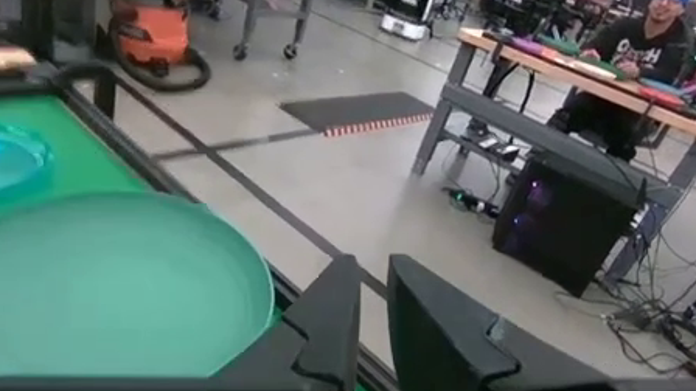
Q1. Quick one: depth of the spot at pixel (314,67)?
[A] 9.70 meters [B] 14.96 meters [C] 6.29 meters [D] 4.08 meters
A1. [D] 4.08 meters

Q2. From this vantage point, how far off is the spot at pixel (597,278)?
[A] 2.37 meters [B] 1.28 meters [C] 0.69 meters
A2. [A] 2.37 meters

Q3. Can you tell how far the spot at pixel (257,180) is from the camera?
[A] 1.49 meters [B] 2.34 meters
A3. [B] 2.34 meters

Q4. Depth of the spot at pixel (490,92) from the viewer?
[A] 5.70 meters [B] 1.46 meters [C] 2.89 meters
A4. [C] 2.89 meters

Q5. Checking: how far is the spot at pixel (314,67) from the spot at pixel (367,160)?
[A] 0.82 meters [B] 1.51 meters
A5. [B] 1.51 meters

